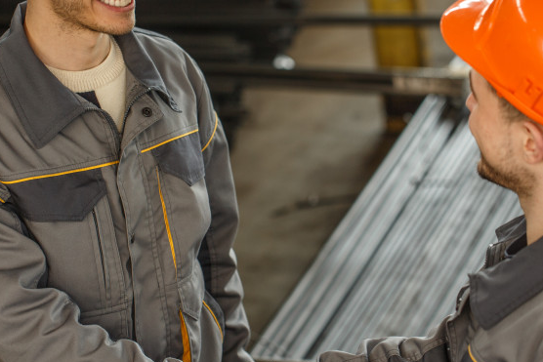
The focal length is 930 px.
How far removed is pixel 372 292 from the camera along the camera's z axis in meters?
4.03

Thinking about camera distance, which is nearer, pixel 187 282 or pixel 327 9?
pixel 187 282

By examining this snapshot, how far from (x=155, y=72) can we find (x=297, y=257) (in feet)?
12.1

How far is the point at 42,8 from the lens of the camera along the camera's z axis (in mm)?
2042

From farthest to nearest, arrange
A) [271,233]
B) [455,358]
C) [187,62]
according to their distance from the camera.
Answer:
[271,233], [187,62], [455,358]

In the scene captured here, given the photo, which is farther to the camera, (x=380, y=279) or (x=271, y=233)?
(x=271, y=233)

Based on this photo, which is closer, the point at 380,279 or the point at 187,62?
the point at 187,62

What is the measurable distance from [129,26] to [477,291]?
95 cm

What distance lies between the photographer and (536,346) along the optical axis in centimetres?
157

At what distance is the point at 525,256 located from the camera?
1.62 metres

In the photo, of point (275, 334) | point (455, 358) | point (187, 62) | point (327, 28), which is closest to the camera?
point (455, 358)

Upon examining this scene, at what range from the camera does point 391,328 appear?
3.78 m

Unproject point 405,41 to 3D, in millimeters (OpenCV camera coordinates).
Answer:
(950, -988, 6644)

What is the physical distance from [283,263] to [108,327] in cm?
367

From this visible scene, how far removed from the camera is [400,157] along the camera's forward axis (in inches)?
194

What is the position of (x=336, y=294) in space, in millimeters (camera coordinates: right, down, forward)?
(280, 489, 4027)

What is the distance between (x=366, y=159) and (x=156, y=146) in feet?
15.5

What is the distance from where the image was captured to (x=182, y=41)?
241 inches

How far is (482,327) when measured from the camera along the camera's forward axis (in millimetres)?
1651

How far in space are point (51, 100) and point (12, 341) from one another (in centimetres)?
50

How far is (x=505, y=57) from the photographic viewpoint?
167cm

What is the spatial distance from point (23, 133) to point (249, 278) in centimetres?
369

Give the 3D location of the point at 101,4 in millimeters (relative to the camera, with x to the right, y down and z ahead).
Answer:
(-369, -382, 2011)
